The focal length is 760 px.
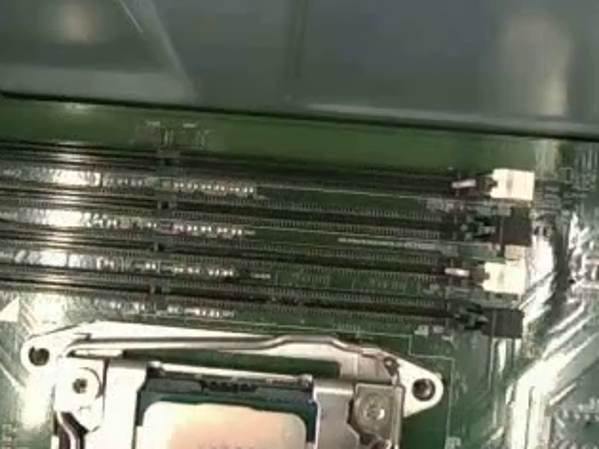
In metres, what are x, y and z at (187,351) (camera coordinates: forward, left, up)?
(0.183, 0.028, -0.031)

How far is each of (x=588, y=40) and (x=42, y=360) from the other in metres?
0.141

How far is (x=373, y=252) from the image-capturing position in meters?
0.185

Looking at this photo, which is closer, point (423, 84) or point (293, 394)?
point (423, 84)

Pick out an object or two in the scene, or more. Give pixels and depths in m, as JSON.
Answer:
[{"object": "open metal-framed socket", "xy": [80, 408], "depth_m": 0.181}]

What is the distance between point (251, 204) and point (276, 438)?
0.185ft

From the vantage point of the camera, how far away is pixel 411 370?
0.612 ft

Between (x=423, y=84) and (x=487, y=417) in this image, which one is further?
(x=487, y=417)

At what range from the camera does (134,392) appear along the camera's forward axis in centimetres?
17.8

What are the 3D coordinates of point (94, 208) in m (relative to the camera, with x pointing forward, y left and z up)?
(0.183, 0.051, 0.004)

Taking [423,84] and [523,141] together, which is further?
[523,141]

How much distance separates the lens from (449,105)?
0.168 m

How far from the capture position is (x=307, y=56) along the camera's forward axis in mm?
133

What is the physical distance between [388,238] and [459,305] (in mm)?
23

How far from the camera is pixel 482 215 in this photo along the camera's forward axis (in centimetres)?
17.8

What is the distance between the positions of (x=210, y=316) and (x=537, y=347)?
0.265ft

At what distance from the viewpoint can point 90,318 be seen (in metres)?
0.184

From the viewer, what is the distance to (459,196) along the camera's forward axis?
184 millimetres
